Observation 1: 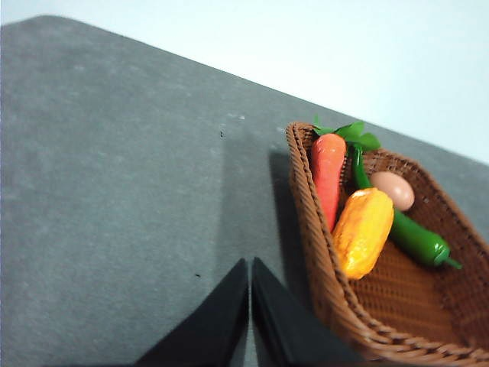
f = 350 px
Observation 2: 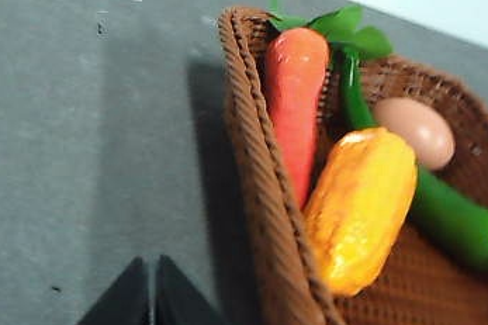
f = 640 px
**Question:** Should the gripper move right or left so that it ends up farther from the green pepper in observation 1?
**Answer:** Left.

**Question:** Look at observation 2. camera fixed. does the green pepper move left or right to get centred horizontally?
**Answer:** Left.

